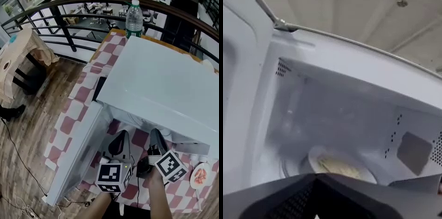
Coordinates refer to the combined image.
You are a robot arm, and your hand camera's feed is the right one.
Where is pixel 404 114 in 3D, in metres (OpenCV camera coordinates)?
(0.194, 0.013, 0.367)

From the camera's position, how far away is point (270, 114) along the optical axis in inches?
5.95

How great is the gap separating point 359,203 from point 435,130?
25.4 centimetres

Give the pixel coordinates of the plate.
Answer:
(340,165)

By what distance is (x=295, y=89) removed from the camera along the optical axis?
13.11 inches

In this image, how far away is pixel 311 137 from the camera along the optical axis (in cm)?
39.5

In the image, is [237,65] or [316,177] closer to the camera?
[237,65]

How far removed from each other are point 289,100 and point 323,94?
0.317ft

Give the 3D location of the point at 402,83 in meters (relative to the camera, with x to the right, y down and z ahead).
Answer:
(0.070, -0.026, 0.135)

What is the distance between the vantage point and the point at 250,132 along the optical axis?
0.409 ft

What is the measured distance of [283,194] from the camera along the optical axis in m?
0.07

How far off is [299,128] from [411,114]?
0.30 m

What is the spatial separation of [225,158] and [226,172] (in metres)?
0.02

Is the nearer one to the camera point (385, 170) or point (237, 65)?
point (237, 65)

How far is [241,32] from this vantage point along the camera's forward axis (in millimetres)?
68

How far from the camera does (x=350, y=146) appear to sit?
16.10 inches

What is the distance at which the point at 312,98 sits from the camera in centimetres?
37.9

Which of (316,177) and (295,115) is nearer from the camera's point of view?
(316,177)
